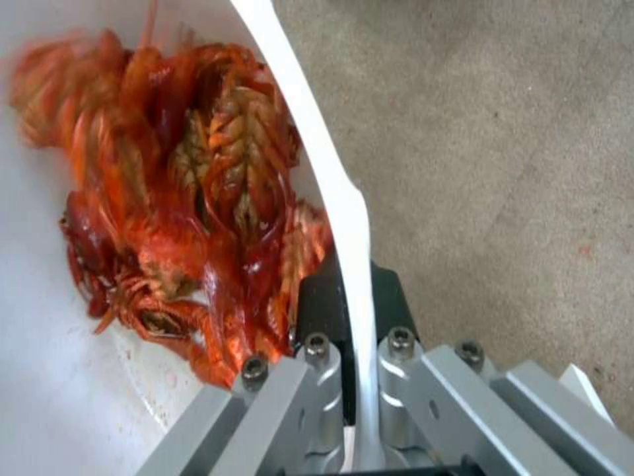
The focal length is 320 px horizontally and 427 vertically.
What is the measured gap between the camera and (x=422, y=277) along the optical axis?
0.71 metres

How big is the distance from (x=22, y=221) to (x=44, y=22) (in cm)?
8.6

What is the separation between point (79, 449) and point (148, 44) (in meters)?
0.18

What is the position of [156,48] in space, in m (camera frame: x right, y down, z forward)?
(-0.080, -0.072, 0.163)

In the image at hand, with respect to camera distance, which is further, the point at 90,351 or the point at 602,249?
the point at 602,249

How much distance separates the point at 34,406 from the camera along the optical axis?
0.19 metres

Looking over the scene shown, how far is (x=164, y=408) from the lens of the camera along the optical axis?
8.02 inches

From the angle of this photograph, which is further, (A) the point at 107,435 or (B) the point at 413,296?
(B) the point at 413,296

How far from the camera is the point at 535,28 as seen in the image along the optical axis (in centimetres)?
57.5

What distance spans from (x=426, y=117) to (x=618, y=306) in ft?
1.46

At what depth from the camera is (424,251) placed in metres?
0.70

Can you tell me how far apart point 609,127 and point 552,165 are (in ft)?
0.30

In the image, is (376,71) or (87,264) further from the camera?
(376,71)

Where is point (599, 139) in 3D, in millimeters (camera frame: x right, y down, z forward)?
(497, -131, 560)

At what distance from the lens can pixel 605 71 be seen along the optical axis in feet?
1.79

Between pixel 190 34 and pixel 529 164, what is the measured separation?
647mm

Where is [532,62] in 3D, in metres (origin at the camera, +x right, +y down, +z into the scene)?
(0.394, -0.240, 0.581)

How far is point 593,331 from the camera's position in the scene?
621mm

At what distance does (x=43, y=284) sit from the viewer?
0.19m

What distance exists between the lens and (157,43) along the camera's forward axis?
0.16 metres

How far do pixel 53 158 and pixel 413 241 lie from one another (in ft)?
2.10
